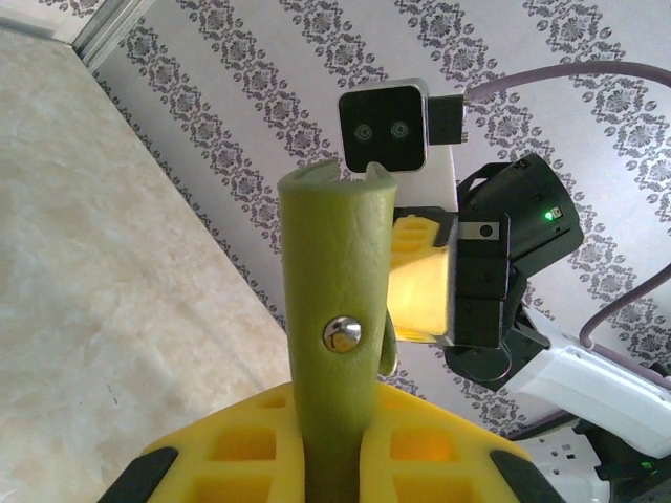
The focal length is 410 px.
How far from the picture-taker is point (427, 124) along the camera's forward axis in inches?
7.83

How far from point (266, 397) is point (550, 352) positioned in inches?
11.63

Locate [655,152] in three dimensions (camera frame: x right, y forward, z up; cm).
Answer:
(46.3, 57.7, 14.5)

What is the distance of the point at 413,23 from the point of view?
0.60m

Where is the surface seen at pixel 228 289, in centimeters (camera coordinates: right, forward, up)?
(-15.6, 64.2, -5.4)

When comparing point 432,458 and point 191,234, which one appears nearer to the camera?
point 432,458

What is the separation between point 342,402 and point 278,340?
0.63 m

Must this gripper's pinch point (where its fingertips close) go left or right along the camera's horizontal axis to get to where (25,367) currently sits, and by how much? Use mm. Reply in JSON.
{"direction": "left", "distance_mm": 258}

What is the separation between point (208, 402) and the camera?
48.6cm

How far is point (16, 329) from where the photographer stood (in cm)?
35.7

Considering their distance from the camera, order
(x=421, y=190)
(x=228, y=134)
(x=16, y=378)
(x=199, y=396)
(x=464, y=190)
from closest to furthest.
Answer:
(x=421, y=190)
(x=464, y=190)
(x=16, y=378)
(x=199, y=396)
(x=228, y=134)

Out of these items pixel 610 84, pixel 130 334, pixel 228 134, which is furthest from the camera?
pixel 228 134

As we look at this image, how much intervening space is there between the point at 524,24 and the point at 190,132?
1.825ft

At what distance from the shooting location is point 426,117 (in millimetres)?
196

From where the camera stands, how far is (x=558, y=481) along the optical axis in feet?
1.29

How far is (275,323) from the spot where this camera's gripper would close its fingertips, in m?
0.61

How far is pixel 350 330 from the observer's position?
62 mm

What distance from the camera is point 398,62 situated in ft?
2.05

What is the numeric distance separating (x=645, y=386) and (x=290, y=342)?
0.39 metres

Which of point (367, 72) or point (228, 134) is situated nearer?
point (367, 72)

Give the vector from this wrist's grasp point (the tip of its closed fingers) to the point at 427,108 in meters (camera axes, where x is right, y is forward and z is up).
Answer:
(0.046, 0.103, 0.104)

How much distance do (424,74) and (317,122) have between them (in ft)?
0.59

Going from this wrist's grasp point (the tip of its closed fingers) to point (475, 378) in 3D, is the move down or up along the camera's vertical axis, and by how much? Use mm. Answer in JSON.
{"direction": "down", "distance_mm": 56}

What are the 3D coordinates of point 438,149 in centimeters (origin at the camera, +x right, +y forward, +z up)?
(5.4, 20.3, 5.2)

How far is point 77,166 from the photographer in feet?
1.73

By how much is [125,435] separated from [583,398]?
40.5cm

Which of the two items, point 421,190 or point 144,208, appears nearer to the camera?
point 421,190
